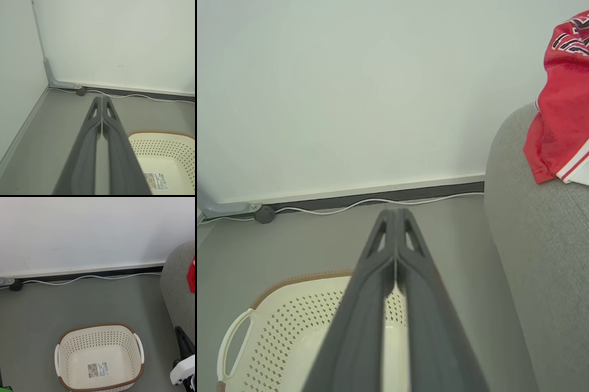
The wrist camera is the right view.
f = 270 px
Query: How far does the spot at <463, 102> lie from the point of view of this shot? Give it in centimeters. A rough figure will do. Write numbers in words.
Result: Fifty-nine centimetres
Query: How far does the camera sit from the spot at <555, 207>? Give it in centimeters. A rough figure will do. Write numbers in words.
Result: Twenty-eight centimetres
Query: In this picture, how far from the camera is the spot at <301, 20>? Give it in centimeters. A rough figure will do. Write numbers in words.
Result: Fifty-one centimetres
Query: For this image, determine the depth of the spot at <486, 298>. Give it in centimeters. A rough figure will do. Write numbers in words.
Result: Fifty centimetres
